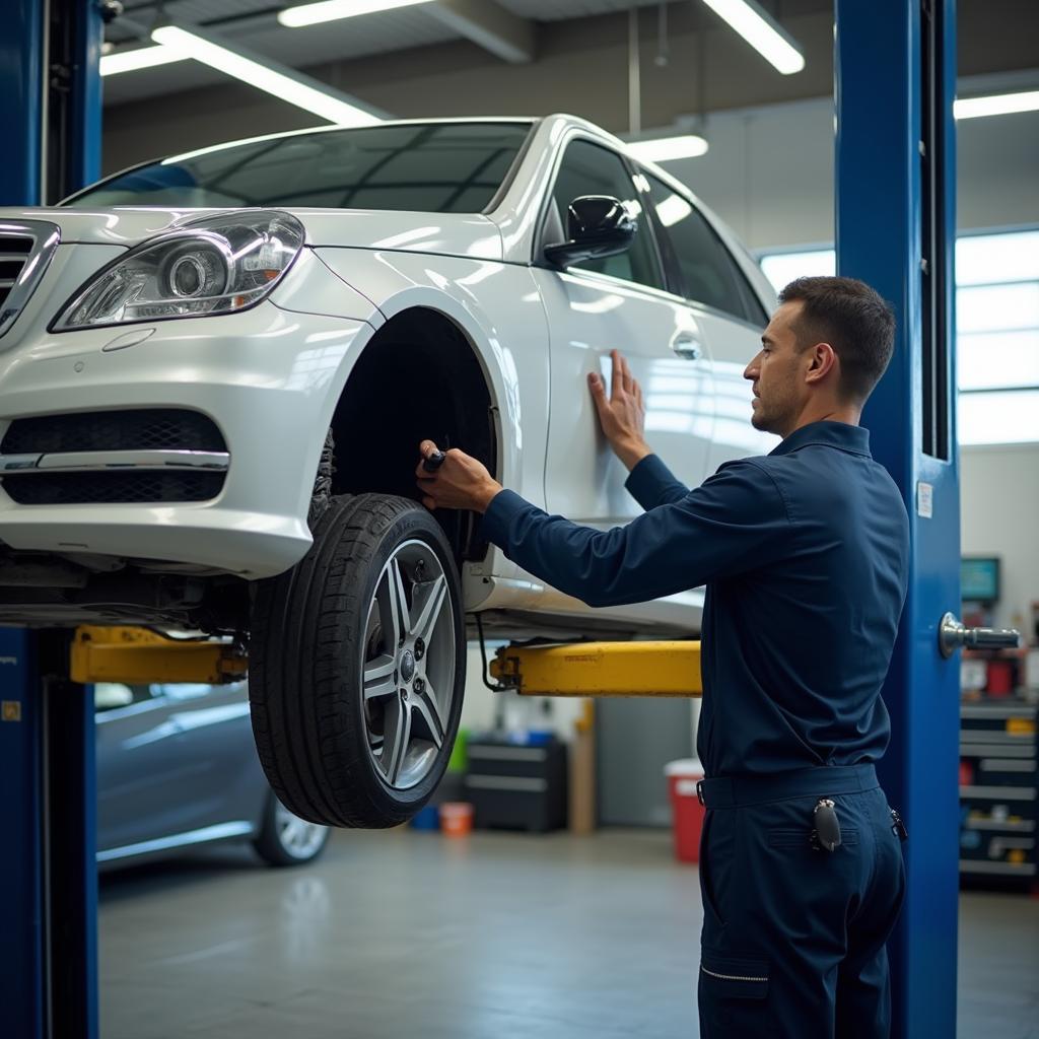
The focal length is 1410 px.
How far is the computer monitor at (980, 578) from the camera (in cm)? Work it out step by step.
Endpoints: (984, 556), (984, 606)
Physical span ≈ 31.9 cm
Apparent span = 606 − 556 = 50 px
Depth = focal length × physical span ÷ apparent span = 1410 × 31.9 ÷ 50 = 899.6 cm
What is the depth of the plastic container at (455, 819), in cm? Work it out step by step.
Endpoints: (455, 801), (455, 837)
Physical span ≈ 24.6 cm
Apparent span = 837 − 801 = 36 px
Depth = focal length × physical span ÷ apparent span = 1410 × 24.6 ÷ 36 = 963.5 cm
